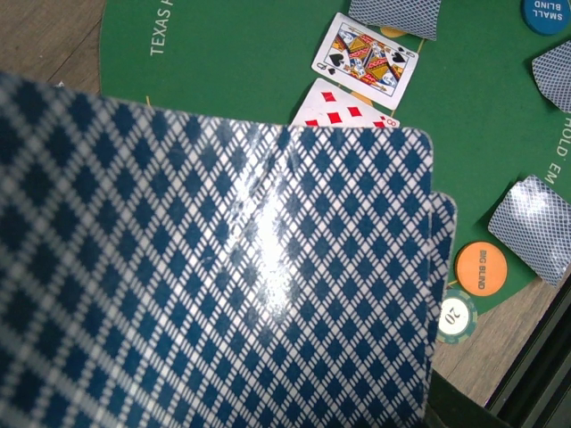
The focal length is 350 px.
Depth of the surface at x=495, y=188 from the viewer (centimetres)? 32.1 centimetres
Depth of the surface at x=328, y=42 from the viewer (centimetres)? 30.9 centimetres
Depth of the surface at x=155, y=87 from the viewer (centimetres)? 29.5 centimetres
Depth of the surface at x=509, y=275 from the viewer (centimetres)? 31.6 centimetres
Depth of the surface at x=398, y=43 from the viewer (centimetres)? 32.1 centimetres
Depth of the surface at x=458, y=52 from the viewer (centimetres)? 32.7 centimetres
